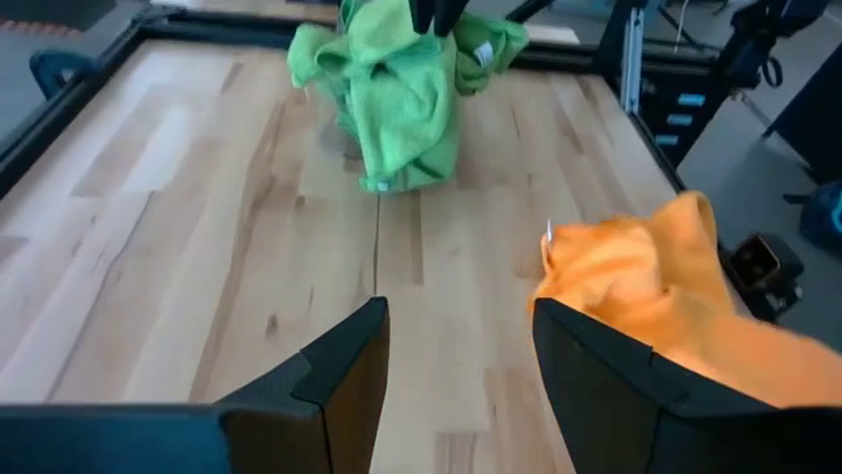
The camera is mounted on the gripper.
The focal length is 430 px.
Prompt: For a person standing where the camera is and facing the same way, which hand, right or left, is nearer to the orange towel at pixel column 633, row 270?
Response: right

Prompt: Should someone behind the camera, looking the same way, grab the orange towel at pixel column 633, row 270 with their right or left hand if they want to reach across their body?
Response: left

